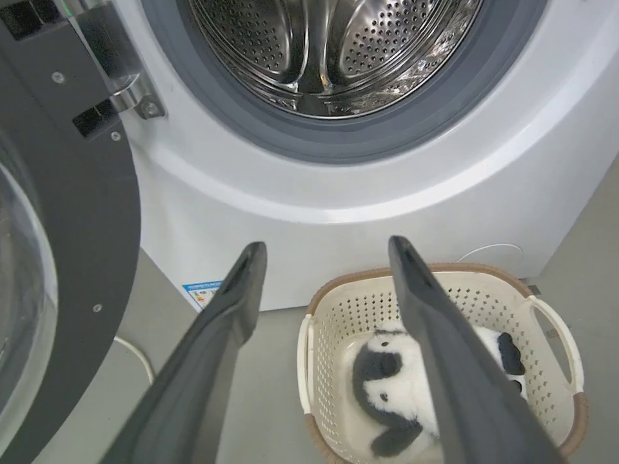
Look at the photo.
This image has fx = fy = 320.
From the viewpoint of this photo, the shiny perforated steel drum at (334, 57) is twenty-three inches away.
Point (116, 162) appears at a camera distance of eleven inches.
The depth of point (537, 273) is twenty-one inches.
